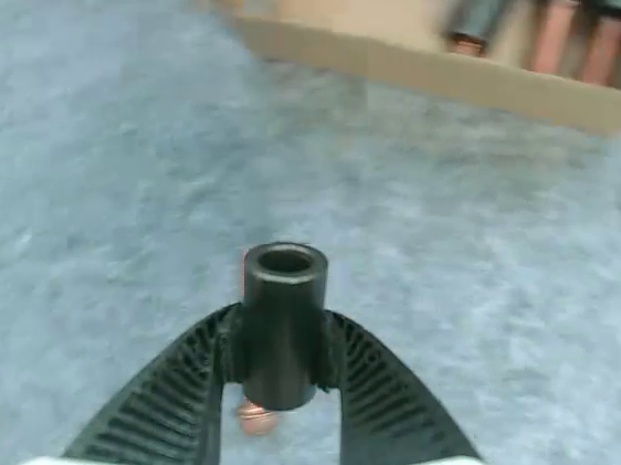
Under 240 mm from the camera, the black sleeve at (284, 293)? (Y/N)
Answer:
Y
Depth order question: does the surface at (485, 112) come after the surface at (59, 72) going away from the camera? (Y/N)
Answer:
N
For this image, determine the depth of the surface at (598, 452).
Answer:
186 mm
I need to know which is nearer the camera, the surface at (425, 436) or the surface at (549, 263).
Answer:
the surface at (425, 436)
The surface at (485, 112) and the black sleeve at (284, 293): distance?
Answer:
129 mm
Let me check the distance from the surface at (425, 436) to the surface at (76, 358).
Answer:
193 mm
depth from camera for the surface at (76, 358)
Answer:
229 mm
